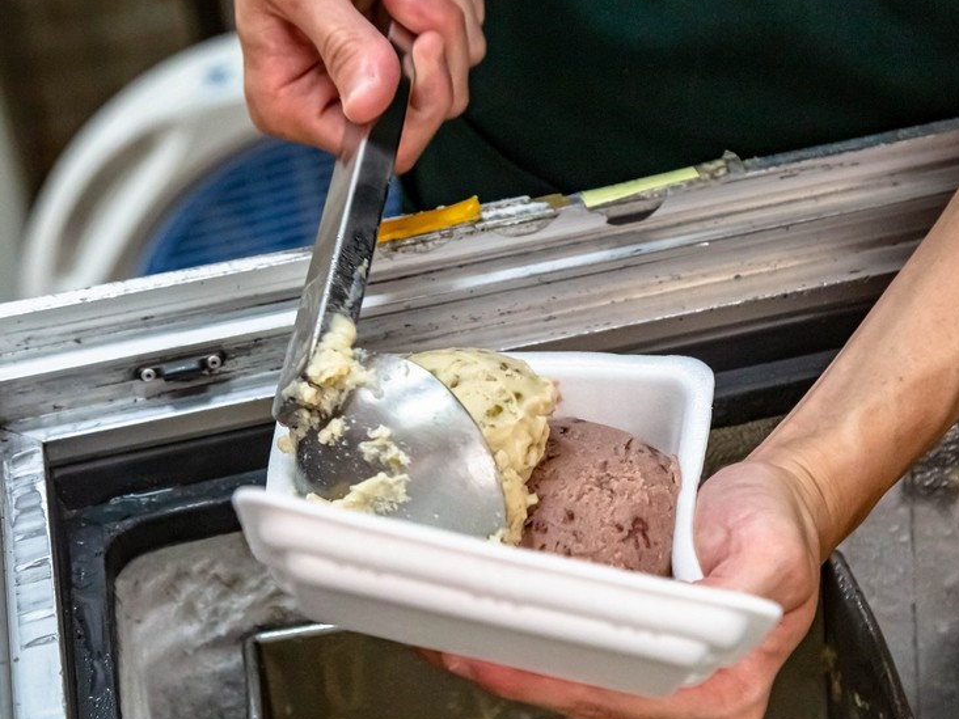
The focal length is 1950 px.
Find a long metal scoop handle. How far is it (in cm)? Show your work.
Position in the image: (346, 225)
Edge pixels: (286, 423), (406, 33)
Apparent size = √((406 - 286)² + (423 - 33)²) = 408 px
Actual size ≈ 14.3 cm
Distance = focal length × actual size / apparent size = 1950 × 14.3 / 408 = 68.3 cm
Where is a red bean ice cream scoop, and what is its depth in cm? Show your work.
Position in the image: (604, 498)
Edge pixels: (545, 455), (670, 546)
Apparent size = √((670 - 545)² + (546 - 455)²) = 155 px
Actual size ≈ 5.6 cm
Distance = focal length × actual size / apparent size = 1950 × 5.6 / 155 = 70.5 cm
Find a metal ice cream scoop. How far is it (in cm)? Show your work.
Position in the image: (405, 451)
Edge pixels: (336, 417), (502, 499)
Apparent size = √((502 - 336)² + (499 - 417)²) = 185 px
Actual size ≈ 6.4 cm
Distance = focal length × actual size / apparent size = 1950 × 6.4 / 185 = 67.5 cm
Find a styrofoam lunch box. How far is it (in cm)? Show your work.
Position in the image: (527, 582)
Edge pixels: (266, 565), (777, 605)
Apparent size = √((777 - 266)² + (605 - 565)²) = 513 px
Actual size ≈ 15.2 cm
Distance = focal length × actual size / apparent size = 1950 × 15.2 / 513 = 57.8 cm
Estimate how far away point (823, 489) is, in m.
0.726
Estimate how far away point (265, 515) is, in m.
0.556
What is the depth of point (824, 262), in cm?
80.6
